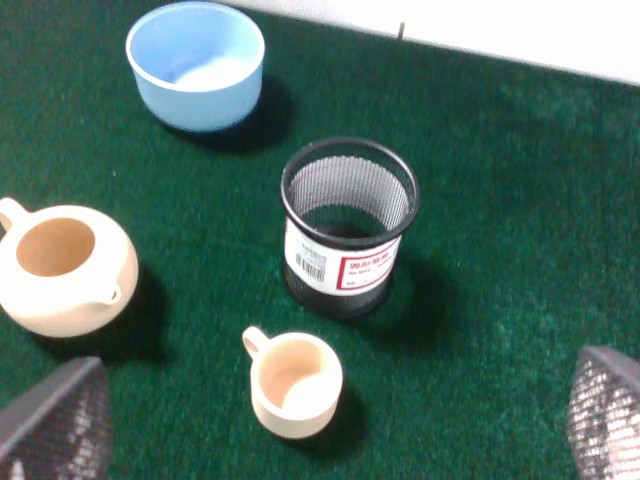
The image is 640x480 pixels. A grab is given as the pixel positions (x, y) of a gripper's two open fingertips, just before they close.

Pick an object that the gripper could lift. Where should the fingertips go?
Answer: [[233, 395], [350, 374]]

